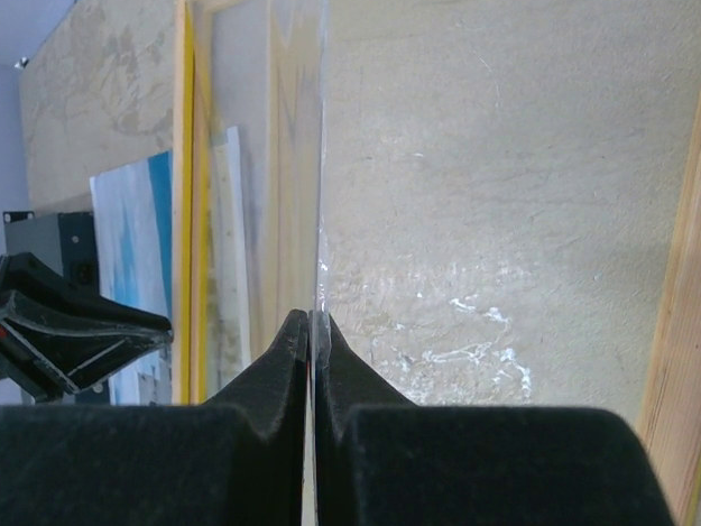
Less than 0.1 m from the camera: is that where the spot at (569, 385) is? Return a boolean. False
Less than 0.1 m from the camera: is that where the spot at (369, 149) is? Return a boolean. False
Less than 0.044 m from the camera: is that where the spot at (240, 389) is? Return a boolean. False
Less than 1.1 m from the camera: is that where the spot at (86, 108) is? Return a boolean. True
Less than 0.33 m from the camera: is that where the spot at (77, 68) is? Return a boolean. False
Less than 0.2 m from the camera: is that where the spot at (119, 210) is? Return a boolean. False
